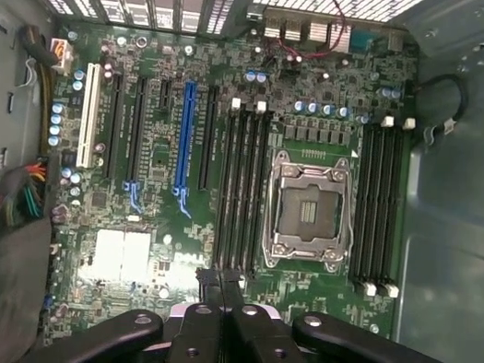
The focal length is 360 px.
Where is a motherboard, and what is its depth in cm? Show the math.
Location: (207, 153)
Endpoints: (59, 182), (401, 201)
Span in pixels = √((401 - 59)² + (201 - 182)²) = 343 px
True span ≈ 30.1 cm
Depth = focal length × true span / span in pixels = 360 × 30.1 / 343 = 31.6 cm
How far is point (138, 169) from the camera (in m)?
0.312
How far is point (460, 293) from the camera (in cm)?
26.2
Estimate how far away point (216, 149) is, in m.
0.317
